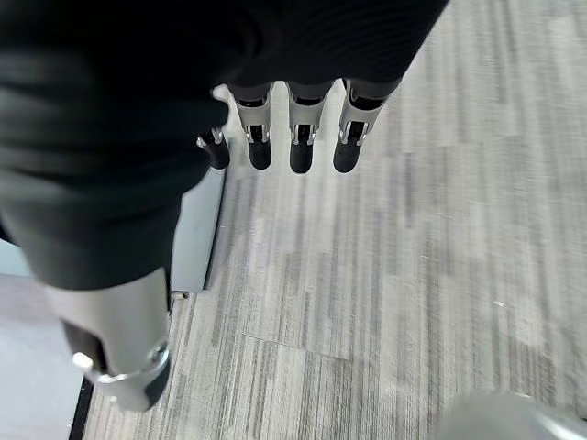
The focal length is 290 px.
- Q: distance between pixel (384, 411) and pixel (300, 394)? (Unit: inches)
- About 7.5 inches
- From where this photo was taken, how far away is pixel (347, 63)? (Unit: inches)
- About 3.1 inches
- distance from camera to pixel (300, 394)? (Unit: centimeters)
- About 67.8 centimeters
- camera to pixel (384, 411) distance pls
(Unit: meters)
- About 0.576 meters
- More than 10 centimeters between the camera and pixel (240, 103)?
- Yes
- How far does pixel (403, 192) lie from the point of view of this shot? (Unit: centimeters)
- About 68.1 centimeters
